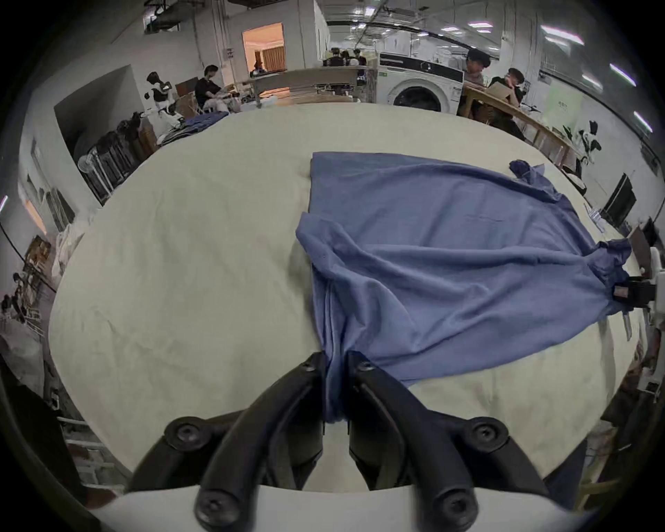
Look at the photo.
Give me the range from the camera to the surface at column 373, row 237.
8.3 in
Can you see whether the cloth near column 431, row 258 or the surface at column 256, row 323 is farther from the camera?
The cloth near column 431, row 258
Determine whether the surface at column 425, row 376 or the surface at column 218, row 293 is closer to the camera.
The surface at column 425, row 376
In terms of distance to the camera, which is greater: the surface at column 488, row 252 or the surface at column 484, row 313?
The surface at column 488, row 252
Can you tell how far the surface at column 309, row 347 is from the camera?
5.8 in
